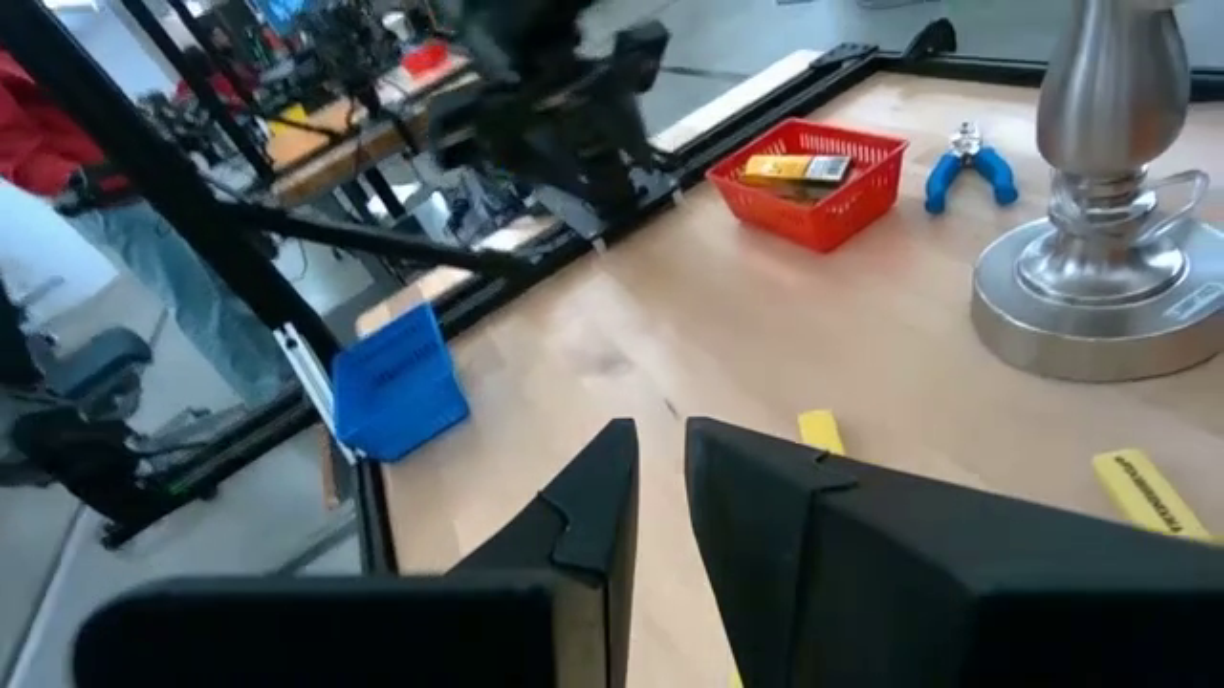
Before I do anything, I need to know how wide the red basket @ (823, 222) is. Measure in millimeters. Tell me briefly.
Answer:
Probably around 168 millimetres.
